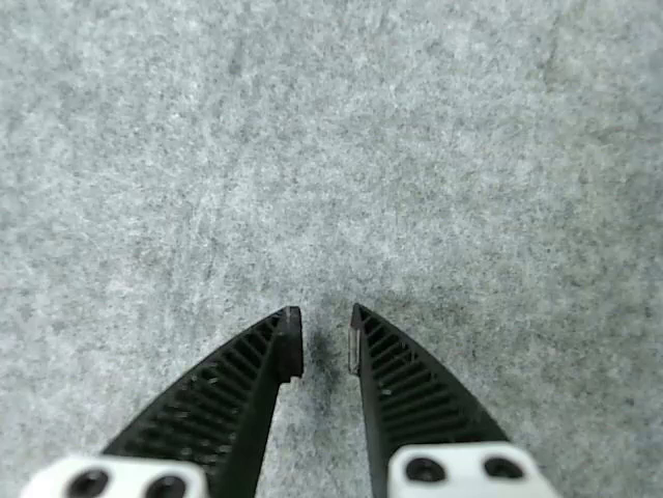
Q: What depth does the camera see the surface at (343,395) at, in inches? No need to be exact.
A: Looks like 6 in.
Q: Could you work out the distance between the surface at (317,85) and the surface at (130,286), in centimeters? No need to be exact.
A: Estimated: 9 cm.
